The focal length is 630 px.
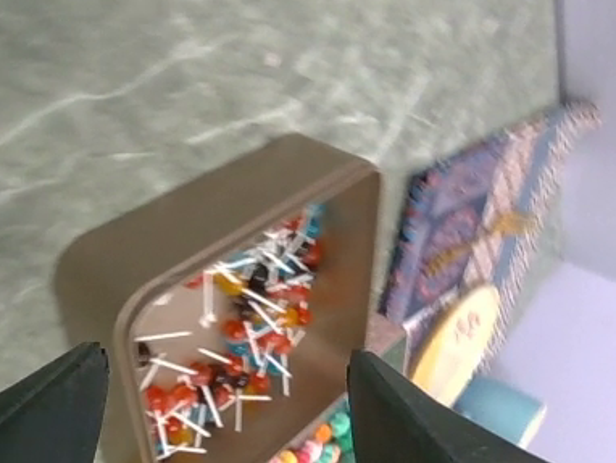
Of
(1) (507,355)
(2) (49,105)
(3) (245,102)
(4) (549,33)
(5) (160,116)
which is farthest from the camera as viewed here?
(1) (507,355)

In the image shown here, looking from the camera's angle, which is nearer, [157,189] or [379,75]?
[157,189]

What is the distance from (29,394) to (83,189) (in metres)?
0.194

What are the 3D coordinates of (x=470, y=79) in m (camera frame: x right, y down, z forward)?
(0.130, -0.122, 0.538)

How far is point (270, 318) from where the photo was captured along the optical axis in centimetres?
40.9

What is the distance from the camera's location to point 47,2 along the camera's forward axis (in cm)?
23.8

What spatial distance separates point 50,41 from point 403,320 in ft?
1.530

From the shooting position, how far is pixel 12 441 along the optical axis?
0.283ft

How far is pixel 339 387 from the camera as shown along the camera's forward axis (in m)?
0.454

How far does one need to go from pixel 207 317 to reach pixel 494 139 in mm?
363

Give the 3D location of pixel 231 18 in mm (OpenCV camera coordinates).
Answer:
(-38, -103, 313)

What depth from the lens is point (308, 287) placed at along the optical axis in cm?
44.8

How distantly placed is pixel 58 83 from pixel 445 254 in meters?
0.468

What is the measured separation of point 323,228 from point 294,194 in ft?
0.327

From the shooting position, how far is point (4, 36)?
22.9cm

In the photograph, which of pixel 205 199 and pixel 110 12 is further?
pixel 205 199

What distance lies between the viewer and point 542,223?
0.876 metres

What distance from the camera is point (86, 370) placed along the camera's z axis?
126 mm

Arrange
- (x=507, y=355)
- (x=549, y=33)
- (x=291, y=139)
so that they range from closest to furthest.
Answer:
(x=291, y=139)
(x=549, y=33)
(x=507, y=355)

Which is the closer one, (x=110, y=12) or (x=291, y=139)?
(x=110, y=12)

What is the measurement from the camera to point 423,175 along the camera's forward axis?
1.734 ft

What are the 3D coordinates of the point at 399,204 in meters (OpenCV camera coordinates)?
(0.073, -0.022, 0.529)

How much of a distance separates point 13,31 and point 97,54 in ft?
0.124
